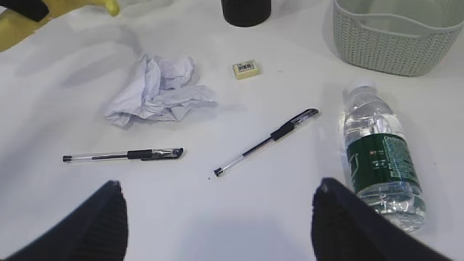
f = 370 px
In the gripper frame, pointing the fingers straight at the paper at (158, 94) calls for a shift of 6.7 centimetres left and 10.1 centimetres down.
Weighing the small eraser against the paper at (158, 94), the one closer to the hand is the paper.
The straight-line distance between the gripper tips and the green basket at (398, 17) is 39.1 centimetres.
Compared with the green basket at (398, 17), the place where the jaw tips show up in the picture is lower.
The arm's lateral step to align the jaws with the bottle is 15.6 centimetres right.
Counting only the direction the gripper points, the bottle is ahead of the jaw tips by 18.5 centimetres.
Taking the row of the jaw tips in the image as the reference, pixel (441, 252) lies below it.
